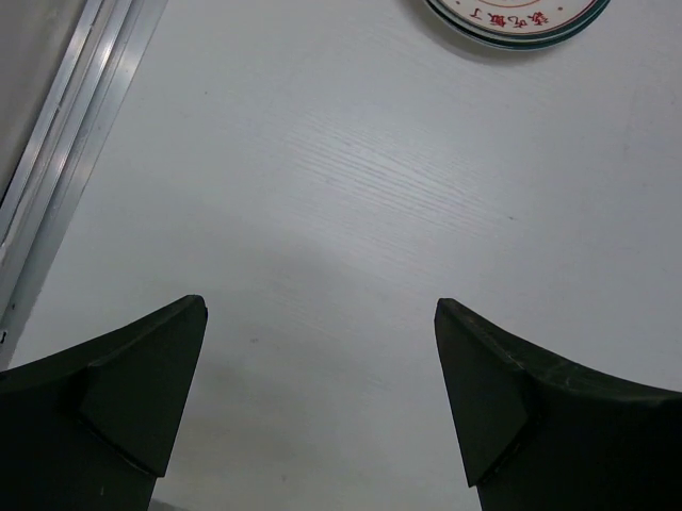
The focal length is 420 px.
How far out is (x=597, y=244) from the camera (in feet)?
1.083

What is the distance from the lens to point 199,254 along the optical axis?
302 millimetres

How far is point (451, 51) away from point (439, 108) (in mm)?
46

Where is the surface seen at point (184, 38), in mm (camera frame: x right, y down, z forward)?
(-108, -161, 303)

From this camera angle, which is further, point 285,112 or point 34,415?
point 285,112

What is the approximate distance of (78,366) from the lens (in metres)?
0.084

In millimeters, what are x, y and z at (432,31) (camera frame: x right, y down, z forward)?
(76, -176, 320)

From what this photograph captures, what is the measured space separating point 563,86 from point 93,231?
0.374m

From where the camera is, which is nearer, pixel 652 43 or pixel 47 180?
pixel 47 180

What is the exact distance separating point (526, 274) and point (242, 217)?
222mm

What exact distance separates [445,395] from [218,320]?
0.179 m

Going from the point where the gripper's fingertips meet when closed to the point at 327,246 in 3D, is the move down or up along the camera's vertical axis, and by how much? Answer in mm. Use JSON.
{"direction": "up", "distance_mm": 27}

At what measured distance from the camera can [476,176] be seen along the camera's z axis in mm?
321

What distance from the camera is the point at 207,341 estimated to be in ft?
0.991

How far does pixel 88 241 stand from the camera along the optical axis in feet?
0.970

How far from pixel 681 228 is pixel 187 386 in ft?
1.291

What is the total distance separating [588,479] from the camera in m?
0.062

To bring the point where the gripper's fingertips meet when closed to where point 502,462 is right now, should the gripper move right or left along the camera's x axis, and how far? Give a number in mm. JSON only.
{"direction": "right", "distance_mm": 42}

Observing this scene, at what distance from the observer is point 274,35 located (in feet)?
1.012

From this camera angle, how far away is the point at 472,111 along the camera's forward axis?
0.322 meters

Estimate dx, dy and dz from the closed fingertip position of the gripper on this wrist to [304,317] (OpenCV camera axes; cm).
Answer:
(-1.6, 2.6, 15.9)

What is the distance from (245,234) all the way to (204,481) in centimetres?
18.2

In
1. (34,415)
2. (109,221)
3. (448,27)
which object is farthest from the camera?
(448,27)

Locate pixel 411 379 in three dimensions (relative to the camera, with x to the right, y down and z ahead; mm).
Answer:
(59, 90, 315)

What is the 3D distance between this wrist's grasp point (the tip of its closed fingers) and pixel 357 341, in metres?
0.170

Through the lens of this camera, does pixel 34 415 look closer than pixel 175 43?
Yes

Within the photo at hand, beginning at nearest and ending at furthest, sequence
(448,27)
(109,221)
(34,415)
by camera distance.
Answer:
(34,415) → (109,221) → (448,27)
